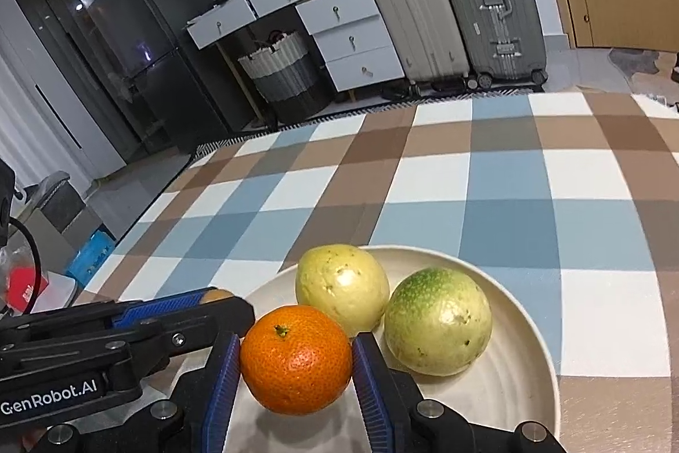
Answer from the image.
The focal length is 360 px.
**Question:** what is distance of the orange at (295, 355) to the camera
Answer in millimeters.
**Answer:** approx. 112 mm

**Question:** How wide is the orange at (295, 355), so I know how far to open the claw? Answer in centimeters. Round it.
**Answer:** approx. 4 cm

